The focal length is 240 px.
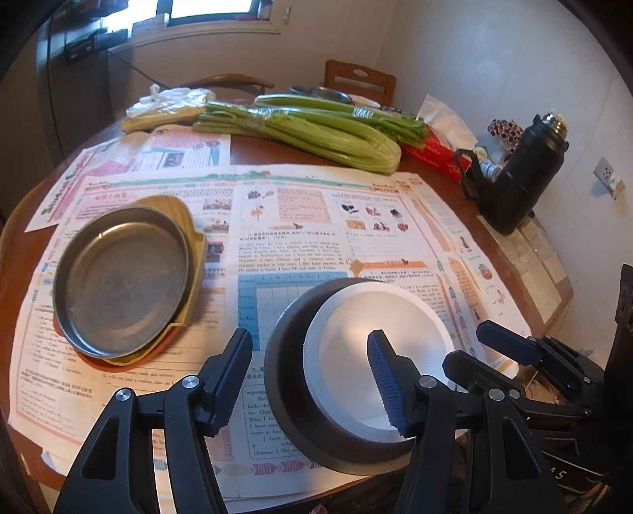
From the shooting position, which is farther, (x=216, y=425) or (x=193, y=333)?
(x=193, y=333)

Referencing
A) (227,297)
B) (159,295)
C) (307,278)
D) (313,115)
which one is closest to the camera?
(159,295)

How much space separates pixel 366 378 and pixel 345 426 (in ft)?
0.209

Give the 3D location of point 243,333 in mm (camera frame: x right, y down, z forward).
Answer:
(-33, 30, 111)

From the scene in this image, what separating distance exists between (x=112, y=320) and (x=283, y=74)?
4.649 ft

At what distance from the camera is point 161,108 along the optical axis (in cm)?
35.7

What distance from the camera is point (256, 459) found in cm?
13.2

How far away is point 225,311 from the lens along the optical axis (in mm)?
197

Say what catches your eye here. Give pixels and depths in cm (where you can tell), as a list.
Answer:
- metal plate (119, 277): 16.4 cm
- red tissue box (435, 152): 44.6 cm
- black flask (522, 186)
- white bowl (356, 336): 17.8 cm
- dark bowl (283, 380): 13.3 cm
- metal bowl (321, 93): 53.7 cm

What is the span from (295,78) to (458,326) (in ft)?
4.683

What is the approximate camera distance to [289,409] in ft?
0.407

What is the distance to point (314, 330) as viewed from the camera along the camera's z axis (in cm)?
14.0

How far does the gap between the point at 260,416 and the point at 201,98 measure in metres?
0.610

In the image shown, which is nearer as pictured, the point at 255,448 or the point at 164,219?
the point at 255,448

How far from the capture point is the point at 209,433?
0.206ft

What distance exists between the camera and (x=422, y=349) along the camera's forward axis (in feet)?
0.549

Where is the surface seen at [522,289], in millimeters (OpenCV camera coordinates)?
(367, 33, 310)

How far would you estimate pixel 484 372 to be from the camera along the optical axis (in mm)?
99
